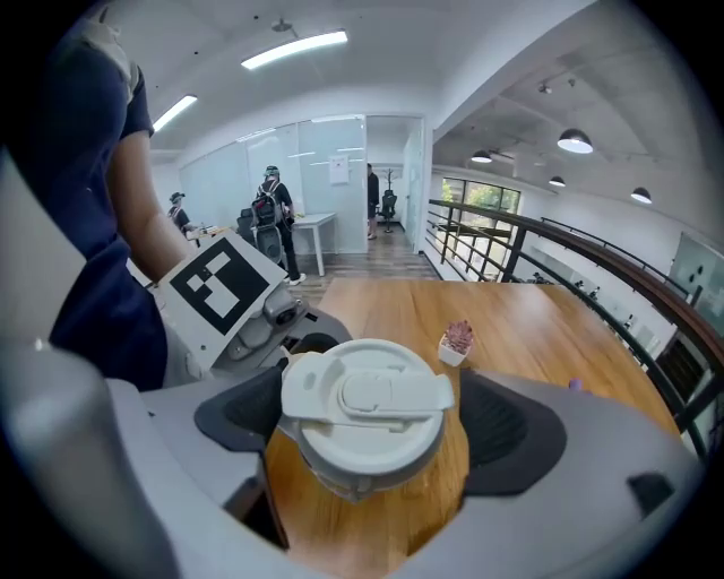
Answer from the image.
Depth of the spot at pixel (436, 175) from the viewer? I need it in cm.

Approximately 372.7 cm.

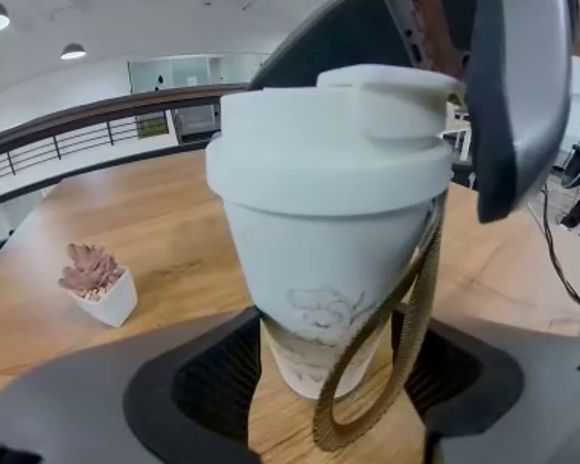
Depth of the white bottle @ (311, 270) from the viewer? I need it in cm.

Approximately 6.1 cm.

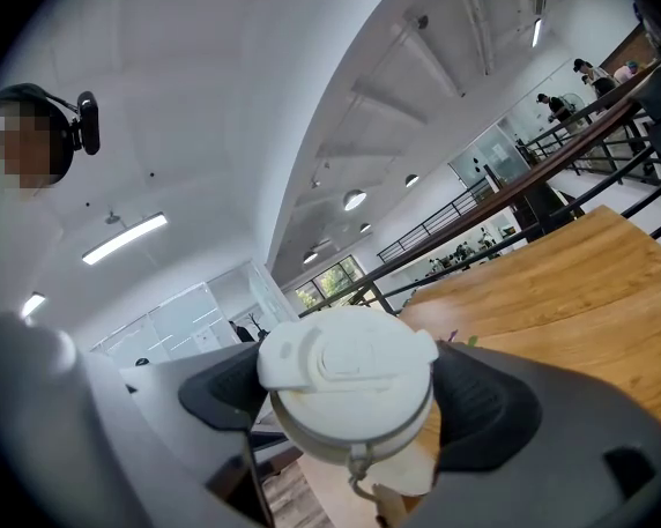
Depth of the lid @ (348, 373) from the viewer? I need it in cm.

Approximately 6.5 cm.

